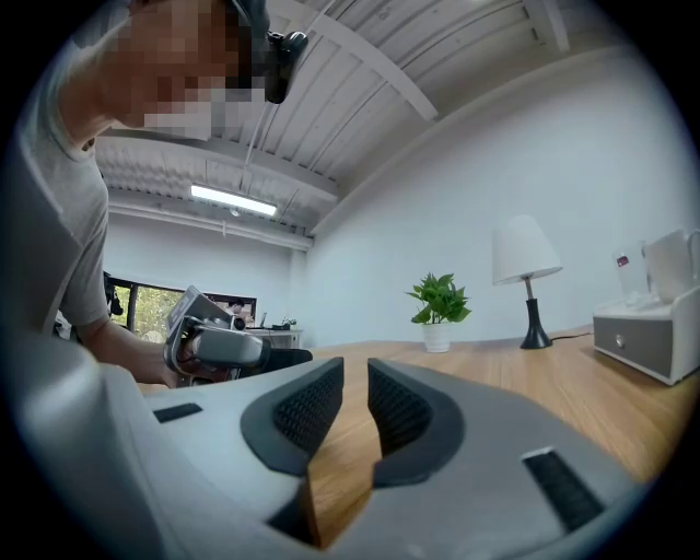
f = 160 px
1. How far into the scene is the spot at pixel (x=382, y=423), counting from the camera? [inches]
3.2
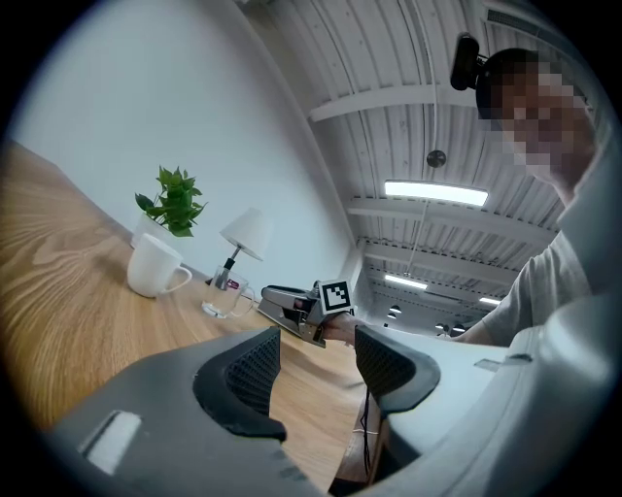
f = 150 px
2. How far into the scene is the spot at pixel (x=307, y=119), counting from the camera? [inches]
58.6
